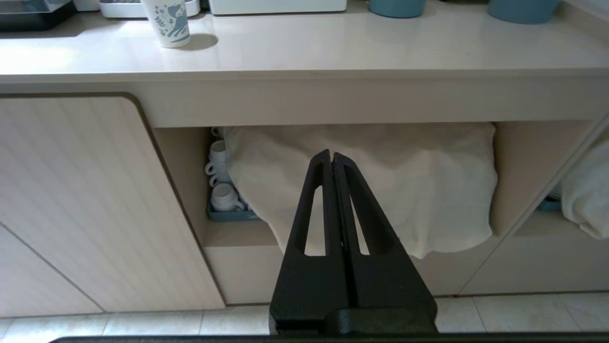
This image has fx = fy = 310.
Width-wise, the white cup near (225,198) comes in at 7cm.
